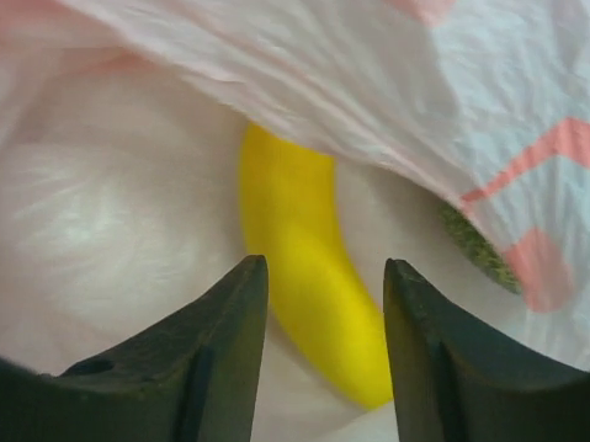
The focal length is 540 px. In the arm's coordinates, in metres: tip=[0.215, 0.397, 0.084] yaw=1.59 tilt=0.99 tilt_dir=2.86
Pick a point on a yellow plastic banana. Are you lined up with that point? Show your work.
Yellow plastic banana: pixel (295, 212)
Going straight down, the gripper lands at: (249, 257)
Error right in the image ≈ 0.011 m
Error up in the image ≈ 0.018 m
Image right, in the arm's axes = (cos(yaw), sin(yaw)) = (cos(1.59), sin(1.59)) = (-0.019, 1.000)
Image up, in the arm's axes = (-sin(yaw), cos(yaw)) = (-1.000, -0.019)
Move = error right × image right + error up × image up = 0.011 × (-0.019, 1.000) + 0.018 × (-1.000, -0.019) = (-0.018, 0.011) m
Target = tip + move = (0.215, 0.397) + (-0.018, 0.011) = (0.197, 0.408) m
Length of the move = √((-0.018)² + 0.011²) = 0.021 m
Lined up (within 0.02 m)? 0.021 ≥ 0.02, so no
